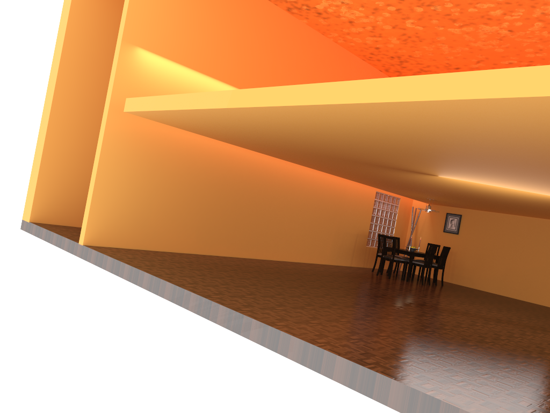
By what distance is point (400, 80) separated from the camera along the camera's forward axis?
10.2ft

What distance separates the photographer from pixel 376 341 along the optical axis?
12.4ft

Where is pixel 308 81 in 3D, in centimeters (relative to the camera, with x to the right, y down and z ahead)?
(60, -225, 858)

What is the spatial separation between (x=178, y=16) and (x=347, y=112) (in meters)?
3.98

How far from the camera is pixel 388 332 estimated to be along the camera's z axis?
419 cm

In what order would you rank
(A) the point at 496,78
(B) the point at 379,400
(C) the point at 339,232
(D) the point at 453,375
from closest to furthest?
(A) the point at 496,78
(B) the point at 379,400
(D) the point at 453,375
(C) the point at 339,232

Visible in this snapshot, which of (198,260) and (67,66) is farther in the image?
(67,66)

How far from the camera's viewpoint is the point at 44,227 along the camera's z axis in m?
7.09

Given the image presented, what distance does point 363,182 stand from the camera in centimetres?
909

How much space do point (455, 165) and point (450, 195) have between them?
3.45 m

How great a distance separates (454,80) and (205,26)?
4.93 metres

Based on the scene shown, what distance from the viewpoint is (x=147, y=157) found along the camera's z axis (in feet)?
21.4

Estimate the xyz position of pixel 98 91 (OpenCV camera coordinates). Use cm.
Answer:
(-296, -192, 797)

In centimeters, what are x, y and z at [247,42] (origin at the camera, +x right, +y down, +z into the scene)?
(-44, -257, 750)

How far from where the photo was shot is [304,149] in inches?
241

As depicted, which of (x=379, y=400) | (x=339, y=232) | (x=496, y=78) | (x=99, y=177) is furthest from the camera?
(x=339, y=232)

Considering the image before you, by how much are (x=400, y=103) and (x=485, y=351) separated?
239cm

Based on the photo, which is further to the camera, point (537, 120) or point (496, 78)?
point (537, 120)

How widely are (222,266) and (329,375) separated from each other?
3467mm

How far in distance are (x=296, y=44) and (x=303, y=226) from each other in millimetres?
3250

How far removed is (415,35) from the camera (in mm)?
7976

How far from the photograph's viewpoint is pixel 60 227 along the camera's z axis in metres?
7.54

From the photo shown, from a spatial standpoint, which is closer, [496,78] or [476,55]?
[496,78]
